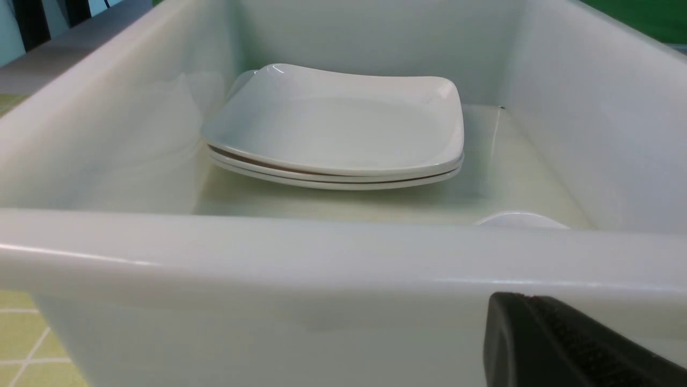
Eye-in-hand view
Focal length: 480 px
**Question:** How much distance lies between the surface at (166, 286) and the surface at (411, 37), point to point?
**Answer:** It comes to 50.8 cm.

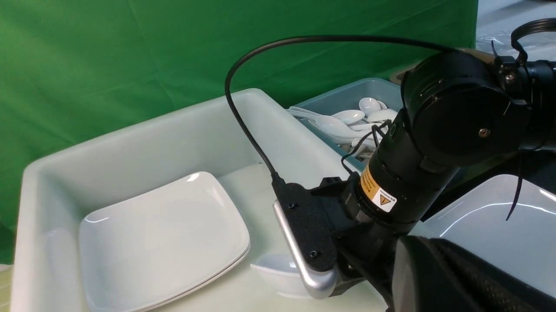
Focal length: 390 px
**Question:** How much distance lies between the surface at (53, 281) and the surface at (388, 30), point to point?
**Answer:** It comes to 73.4 cm.

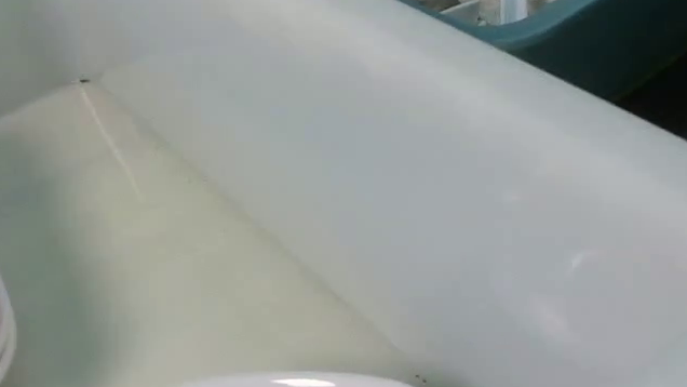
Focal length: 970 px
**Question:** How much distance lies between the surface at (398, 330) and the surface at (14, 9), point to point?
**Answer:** It comes to 31.7 cm.

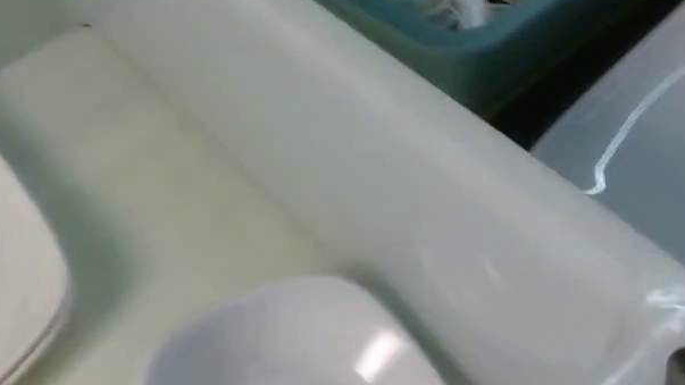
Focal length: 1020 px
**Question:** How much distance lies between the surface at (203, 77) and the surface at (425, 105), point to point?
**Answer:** It comes to 19.1 cm.

